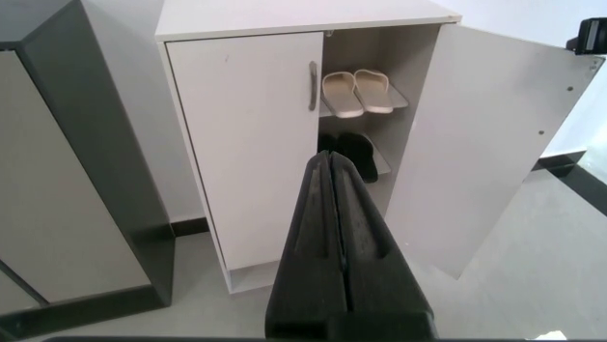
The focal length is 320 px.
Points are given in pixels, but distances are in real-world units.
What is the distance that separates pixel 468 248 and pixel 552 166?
1112 millimetres

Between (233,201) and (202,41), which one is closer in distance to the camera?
(202,41)

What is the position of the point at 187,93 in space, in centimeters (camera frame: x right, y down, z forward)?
(-20.9, -13.9, 57.1)

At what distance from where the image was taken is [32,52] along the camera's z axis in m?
0.51

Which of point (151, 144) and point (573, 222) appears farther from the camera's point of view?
point (573, 222)

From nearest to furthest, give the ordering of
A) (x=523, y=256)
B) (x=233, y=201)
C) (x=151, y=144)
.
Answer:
1. (x=233, y=201)
2. (x=151, y=144)
3. (x=523, y=256)

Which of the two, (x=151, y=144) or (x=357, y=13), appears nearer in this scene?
(x=357, y=13)

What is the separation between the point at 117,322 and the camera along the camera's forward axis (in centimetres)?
100.2

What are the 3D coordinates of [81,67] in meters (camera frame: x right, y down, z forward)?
(-0.466, -0.217, 0.663)

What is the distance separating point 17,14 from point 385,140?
88.2 cm

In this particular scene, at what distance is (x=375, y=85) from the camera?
0.85m

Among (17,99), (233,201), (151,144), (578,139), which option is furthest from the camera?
(578,139)

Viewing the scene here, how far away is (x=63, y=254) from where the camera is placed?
764 mm

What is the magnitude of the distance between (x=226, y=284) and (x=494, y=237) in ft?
3.43

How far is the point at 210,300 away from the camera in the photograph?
1065 millimetres

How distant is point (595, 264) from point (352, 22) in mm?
1386

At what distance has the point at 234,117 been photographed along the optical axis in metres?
0.63

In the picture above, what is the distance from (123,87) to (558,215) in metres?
1.72

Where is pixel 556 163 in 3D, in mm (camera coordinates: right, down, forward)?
(1282, -36, 1605)

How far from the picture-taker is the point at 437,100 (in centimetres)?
72.6

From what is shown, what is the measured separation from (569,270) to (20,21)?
5.712ft

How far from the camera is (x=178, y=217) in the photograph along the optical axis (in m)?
1.22

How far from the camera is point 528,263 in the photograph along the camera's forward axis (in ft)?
3.94
